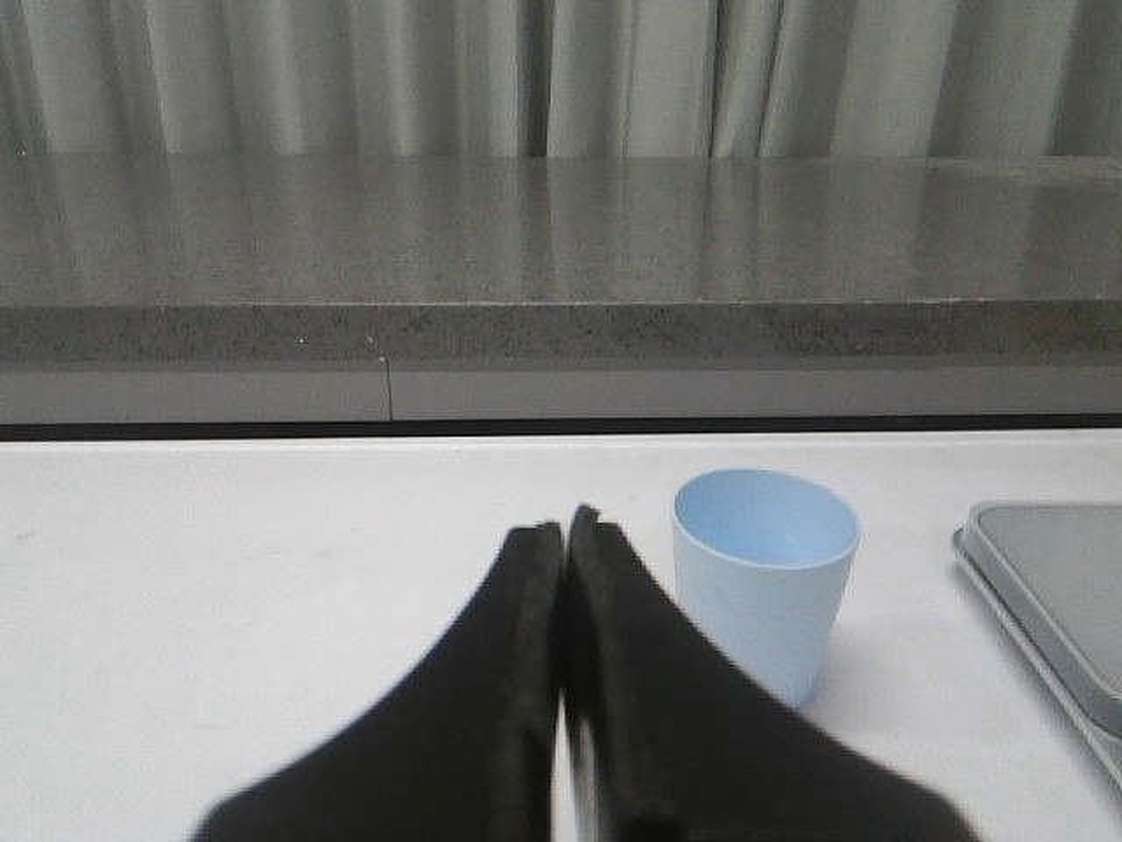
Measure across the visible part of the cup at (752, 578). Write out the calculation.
True size ≈ 6.6 cm
Opposite edges: (676, 556), (839, 604)
Size in the image = √((839 − 676)² + (604 − 556)²) = 170 px
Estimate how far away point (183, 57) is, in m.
1.054
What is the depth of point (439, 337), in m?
0.565
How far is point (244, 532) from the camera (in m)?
0.485
